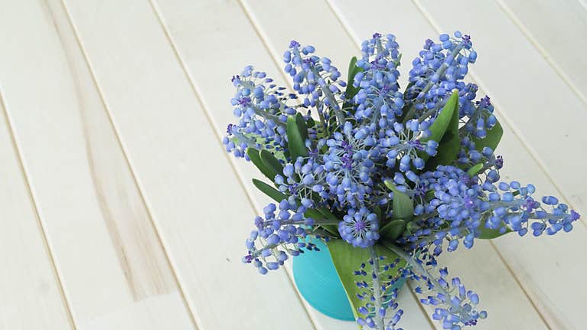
1. For my lab report, what is the width of the green leaf at <353, 264>?
0.042 m
2. For the bouquet of blue flowers, is its width over 0.4 m? (yes/no)
no
3. which of the muscari flower at <278, 235> and the teal cup does the camera see from farther away
the teal cup
